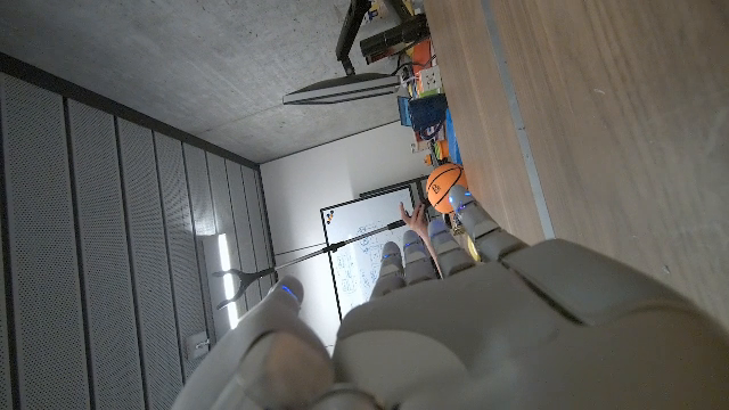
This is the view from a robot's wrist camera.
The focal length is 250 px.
- nearer item, pixel [329, 234] vs pixel [70, 181]: pixel [70, 181]
- viewer distance to pixel [609, 24]: 14 cm
- camera range to pixel [318, 269]: 244 cm
- distance camera to pixel [545, 158]: 22 cm
- pixel [137, 249] observed depth: 136 cm
- pixel [306, 180] to pixel [609, 24] dist: 250 cm
- sensor-to-pixel [306, 180] distance: 252 cm
